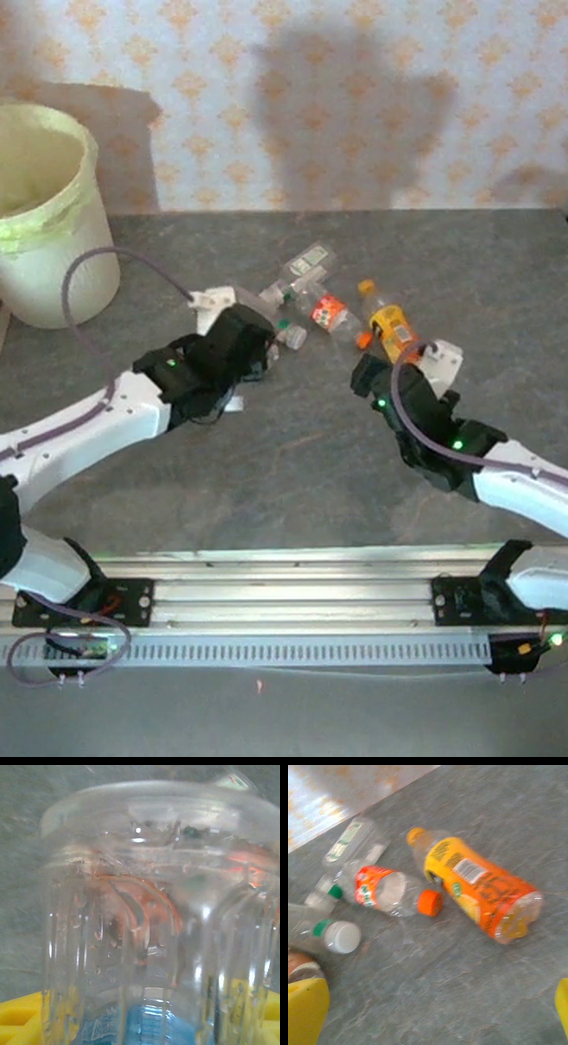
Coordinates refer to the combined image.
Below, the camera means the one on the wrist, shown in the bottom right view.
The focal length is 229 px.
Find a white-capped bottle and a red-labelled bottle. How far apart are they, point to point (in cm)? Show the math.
White-capped bottle: at (308, 928), depth: about 30.1 cm
Red-labelled bottle: at (389, 893), depth: about 28.0 cm
Gap in the image plane: about 12.3 cm
Depth gap = 30.1 - 28.0 = 2.1 cm
Total distance = sqrt(gap in the image plane^2 + depth gap^2) = sqrt(12.3^2 + 2.1^2) = 12.5 cm
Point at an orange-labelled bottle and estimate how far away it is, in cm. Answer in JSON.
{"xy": [477, 890], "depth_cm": 21.3}
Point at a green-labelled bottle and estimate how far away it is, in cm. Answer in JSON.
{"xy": [354, 841], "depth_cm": 34.7}
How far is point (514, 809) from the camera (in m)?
0.33
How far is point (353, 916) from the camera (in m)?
0.35
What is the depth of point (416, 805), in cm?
43.5
